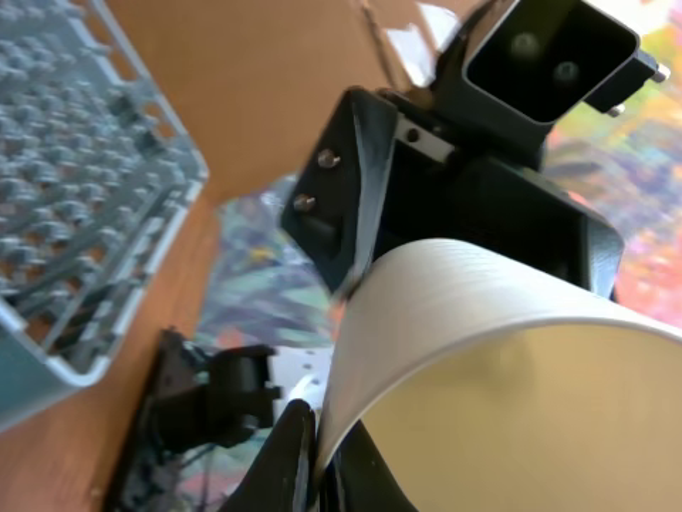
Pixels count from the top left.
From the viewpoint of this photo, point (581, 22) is 6.2 inches away.
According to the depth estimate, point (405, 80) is 33.2 inches from the camera.
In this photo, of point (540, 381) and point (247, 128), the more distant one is point (247, 128).
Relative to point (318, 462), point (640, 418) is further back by 1.2 inches.
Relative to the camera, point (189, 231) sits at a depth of 32.1 inches.
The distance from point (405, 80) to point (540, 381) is 31.7 inches.
